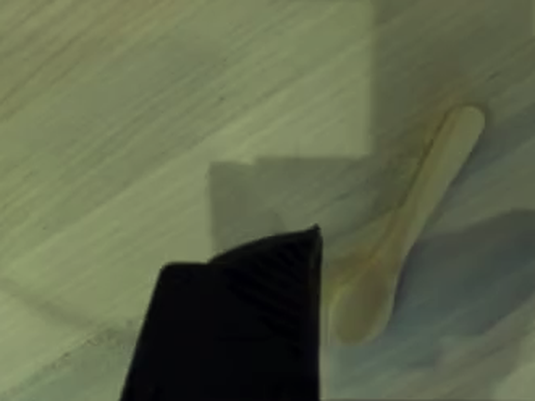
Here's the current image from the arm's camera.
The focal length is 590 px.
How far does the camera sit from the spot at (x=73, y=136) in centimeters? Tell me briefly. Roughly 23 cm.
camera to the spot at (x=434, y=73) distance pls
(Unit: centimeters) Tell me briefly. The camera is 21 cm from the spot at (x=434, y=73).
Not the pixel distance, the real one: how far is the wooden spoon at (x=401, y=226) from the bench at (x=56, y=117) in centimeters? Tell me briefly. Roughly 14 cm in a straight line.
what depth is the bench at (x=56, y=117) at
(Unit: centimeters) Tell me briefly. Roughly 23 cm from the viewpoint.
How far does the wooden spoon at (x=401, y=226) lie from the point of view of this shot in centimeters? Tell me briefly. 23 cm.
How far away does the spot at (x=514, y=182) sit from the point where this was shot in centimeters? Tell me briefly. 23 cm from the camera.
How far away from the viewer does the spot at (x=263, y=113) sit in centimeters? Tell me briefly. Maybe 22 cm.
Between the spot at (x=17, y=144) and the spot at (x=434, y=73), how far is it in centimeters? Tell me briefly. I'd say 16 cm.
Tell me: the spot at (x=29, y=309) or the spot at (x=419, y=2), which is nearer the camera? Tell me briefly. the spot at (x=419, y=2)
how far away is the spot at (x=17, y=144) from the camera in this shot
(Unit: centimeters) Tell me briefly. The depth is 23 cm.
